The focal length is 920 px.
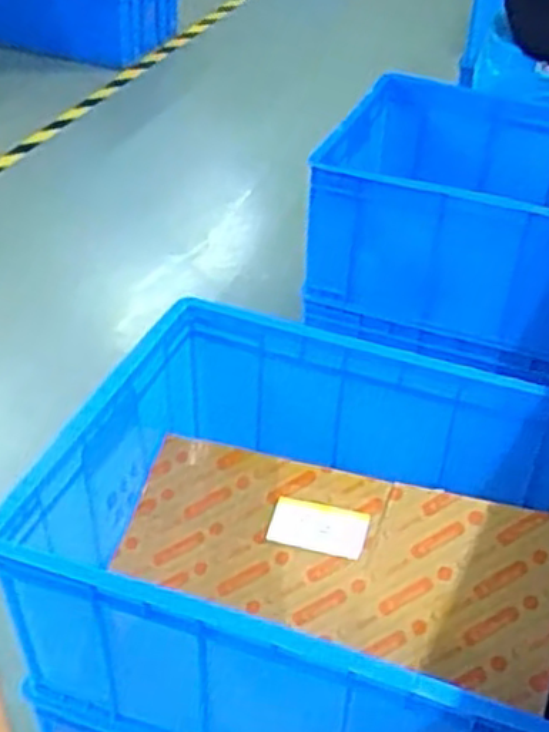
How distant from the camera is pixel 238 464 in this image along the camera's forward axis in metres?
1.003

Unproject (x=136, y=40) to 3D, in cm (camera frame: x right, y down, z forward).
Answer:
(-40.1, -94.1, 277.3)

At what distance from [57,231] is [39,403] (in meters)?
0.429

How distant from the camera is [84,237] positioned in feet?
7.437

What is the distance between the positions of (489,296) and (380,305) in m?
0.172

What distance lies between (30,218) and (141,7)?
870 millimetres

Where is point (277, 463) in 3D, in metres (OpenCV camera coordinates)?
(0.003, 0.106, 0.993)

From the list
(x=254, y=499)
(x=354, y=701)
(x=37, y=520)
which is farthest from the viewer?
(x=254, y=499)

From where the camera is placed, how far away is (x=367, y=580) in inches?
35.69

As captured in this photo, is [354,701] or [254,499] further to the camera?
[254,499]

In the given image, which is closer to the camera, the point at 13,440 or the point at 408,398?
the point at 408,398

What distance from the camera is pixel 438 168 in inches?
65.92

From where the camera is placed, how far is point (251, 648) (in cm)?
70.7

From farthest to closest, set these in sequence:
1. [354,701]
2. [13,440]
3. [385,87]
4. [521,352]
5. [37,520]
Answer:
[13,440] → [385,87] → [521,352] → [37,520] → [354,701]

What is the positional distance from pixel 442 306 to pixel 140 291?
36.27 inches

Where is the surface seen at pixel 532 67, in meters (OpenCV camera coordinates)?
(0.511, -0.588, 1.871)

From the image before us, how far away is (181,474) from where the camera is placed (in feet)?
3.347

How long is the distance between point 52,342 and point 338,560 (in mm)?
1422

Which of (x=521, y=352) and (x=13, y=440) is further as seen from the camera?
(x=13, y=440)

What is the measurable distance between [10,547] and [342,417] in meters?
0.427

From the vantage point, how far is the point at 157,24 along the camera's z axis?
278.1 cm

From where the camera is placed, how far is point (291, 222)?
7.121ft

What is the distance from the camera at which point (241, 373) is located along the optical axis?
3.465 feet
